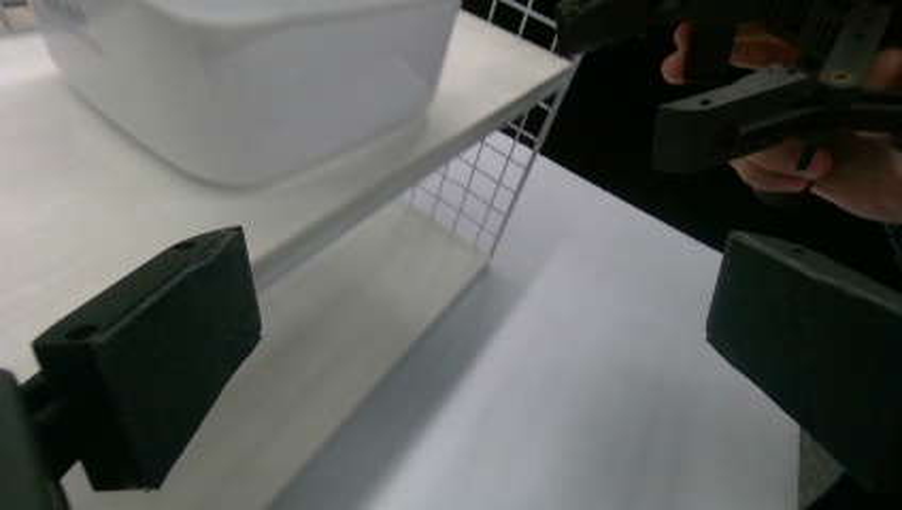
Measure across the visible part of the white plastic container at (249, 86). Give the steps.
Actual size ≈ 12.4 cm
Opposite edges: (79, 92), (432, 92)
Size in the image = 432 − 79 = 353 px
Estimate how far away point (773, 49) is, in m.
0.211
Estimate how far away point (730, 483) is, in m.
0.345
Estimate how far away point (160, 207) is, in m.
0.135
